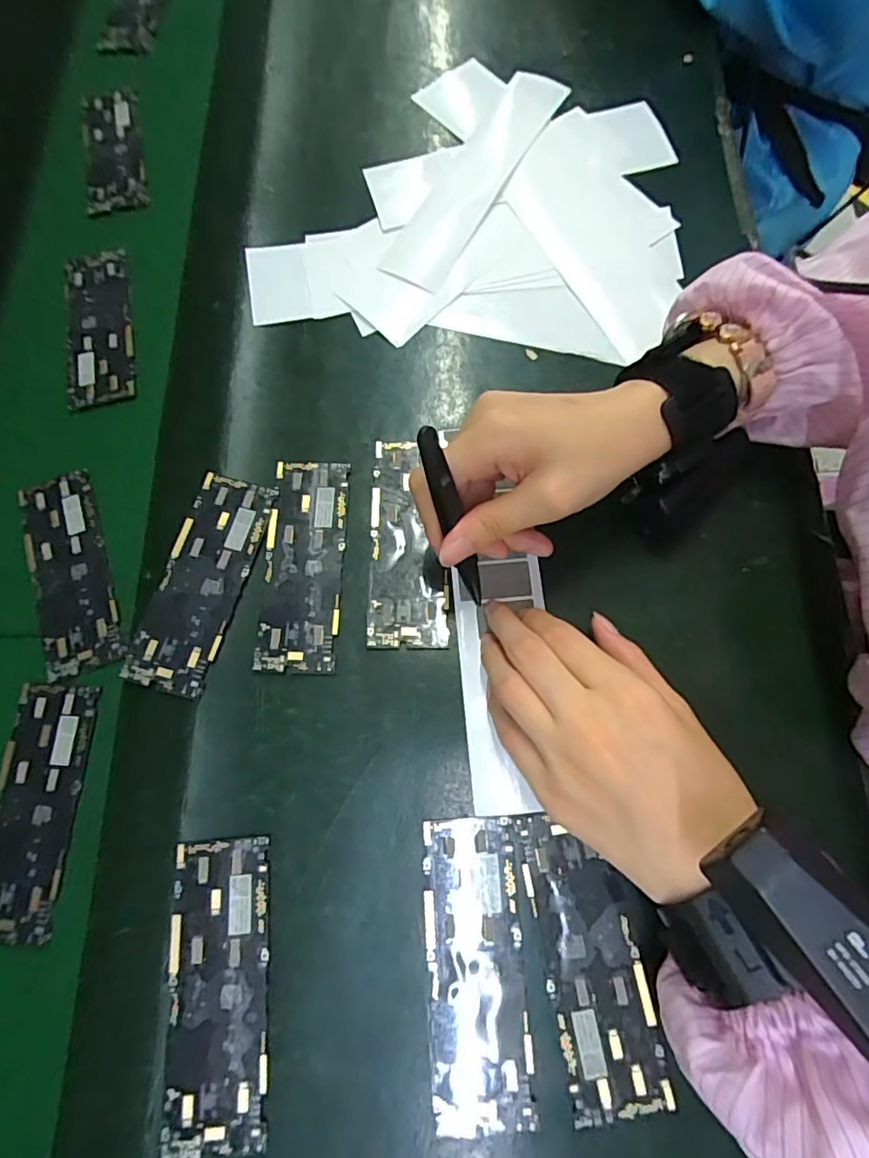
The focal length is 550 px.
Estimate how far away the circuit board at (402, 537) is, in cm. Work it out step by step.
Opposite edges: (407, 441), (407, 650)
Real size parallel to the image plane ≈ 11.9 cm
Size in the image = 650 − 441 = 209 px
Depth = focal length × real size / size in the image = 550 × 11.9 / 209 = 31.3 cm
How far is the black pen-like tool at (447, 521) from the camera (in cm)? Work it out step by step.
Opposite edges: (424, 426), (478, 607)
Real size parallel to the image plane ≈ 9.1 cm
Size in the image = √((478 − 424)² + (607 − 426)²) = 189 px
Depth = focal length × real size / size in the image = 550 × 9.1 / 189 = 26.5 cm
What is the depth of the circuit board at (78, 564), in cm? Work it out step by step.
Opposite edges: (50, 480), (89, 669)
Real size parallel to the image plane ≈ 11.2 cm
Size in the image = √((89 − 50)² + (669 − 480)²) = 193 px
Depth = focal length × real size / size in the image = 550 × 11.2 / 193 = 31.9 cm
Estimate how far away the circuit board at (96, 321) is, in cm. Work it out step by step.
Opposite edges: (98, 253), (101, 407)
Real size parallel to the image plane ≈ 10.2 cm
Size in the image = √((101 − 98)² + (407 − 253)²) = 154 px
Depth = focal length × real size / size in the image = 550 × 10.2 / 154 = 36.4 cm
